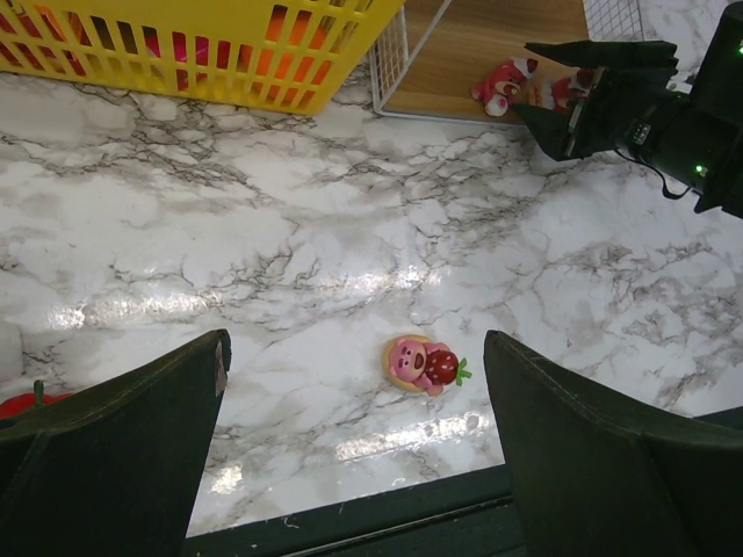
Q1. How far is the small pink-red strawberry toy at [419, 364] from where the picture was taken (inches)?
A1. 15.7 inches

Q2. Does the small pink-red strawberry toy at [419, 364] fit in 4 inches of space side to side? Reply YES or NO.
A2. YES

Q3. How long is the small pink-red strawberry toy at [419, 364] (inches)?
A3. 3.1 inches

